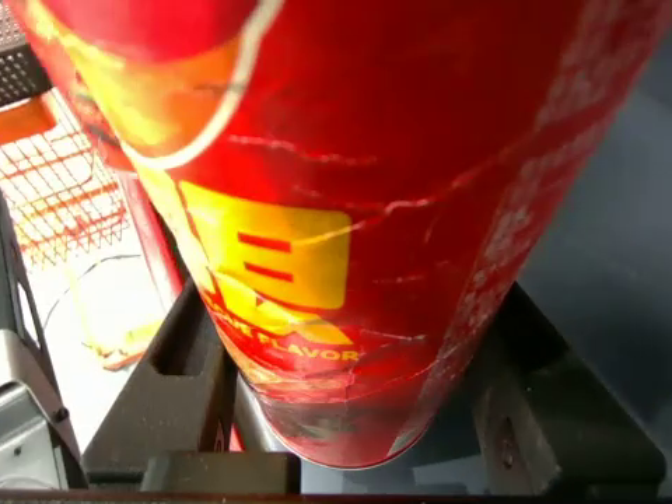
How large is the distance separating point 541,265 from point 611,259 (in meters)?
0.04

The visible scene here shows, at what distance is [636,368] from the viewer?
0.696ft

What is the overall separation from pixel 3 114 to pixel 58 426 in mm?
416

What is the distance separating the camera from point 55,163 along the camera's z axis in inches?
24.94

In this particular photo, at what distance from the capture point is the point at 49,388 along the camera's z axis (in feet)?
1.14

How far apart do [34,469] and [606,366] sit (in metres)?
0.36

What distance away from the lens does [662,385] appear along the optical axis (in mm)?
207

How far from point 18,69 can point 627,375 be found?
24.77 inches

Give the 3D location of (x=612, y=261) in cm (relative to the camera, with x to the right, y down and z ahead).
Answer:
(14.4, 0.5, 24.4)

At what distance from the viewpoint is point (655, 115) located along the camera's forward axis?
0.985 feet

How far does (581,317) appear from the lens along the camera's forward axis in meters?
0.23

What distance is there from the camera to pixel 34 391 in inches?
12.89

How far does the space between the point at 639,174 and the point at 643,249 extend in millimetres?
57

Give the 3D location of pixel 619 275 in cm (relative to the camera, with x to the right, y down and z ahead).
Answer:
(14.5, 1.2, 23.9)

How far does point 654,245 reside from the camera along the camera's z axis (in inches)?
9.81

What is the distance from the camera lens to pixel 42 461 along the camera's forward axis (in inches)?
12.19

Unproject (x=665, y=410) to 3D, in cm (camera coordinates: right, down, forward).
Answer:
(14.1, 6.8, 20.1)

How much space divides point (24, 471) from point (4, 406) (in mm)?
48
